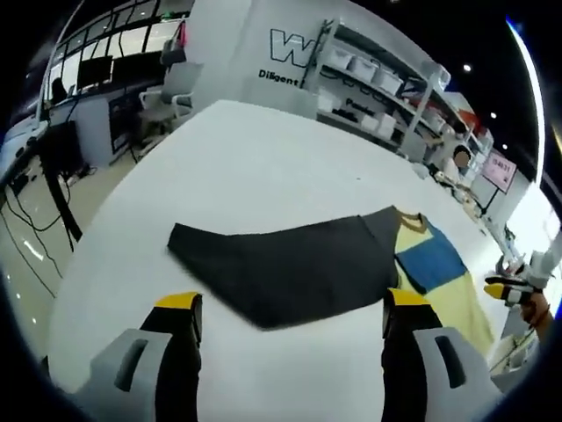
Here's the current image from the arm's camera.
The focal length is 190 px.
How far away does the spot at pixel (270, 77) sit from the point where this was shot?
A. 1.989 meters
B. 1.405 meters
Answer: A
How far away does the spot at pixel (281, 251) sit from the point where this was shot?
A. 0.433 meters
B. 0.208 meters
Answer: B
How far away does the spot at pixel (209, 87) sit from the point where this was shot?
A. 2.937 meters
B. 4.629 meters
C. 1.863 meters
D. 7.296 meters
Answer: C
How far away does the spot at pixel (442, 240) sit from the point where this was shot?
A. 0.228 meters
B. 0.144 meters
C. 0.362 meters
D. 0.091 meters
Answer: C
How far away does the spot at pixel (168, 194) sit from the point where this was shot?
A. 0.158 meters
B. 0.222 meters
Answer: B
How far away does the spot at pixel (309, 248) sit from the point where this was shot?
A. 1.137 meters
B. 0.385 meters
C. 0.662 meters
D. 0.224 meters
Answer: D
